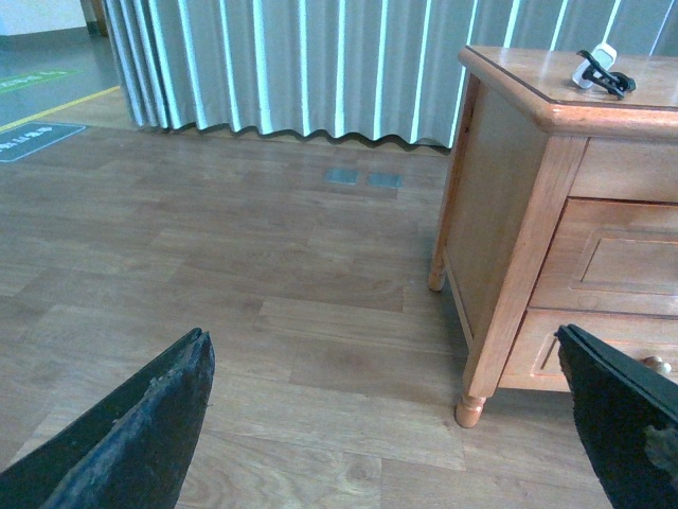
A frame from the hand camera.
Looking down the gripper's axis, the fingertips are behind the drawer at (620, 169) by 324 millimetres.
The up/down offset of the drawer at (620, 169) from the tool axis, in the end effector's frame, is 62 millimetres down.
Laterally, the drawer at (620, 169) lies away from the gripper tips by 268 millimetres right.
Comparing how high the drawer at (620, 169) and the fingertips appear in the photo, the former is higher.
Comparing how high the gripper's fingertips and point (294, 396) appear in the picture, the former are higher.
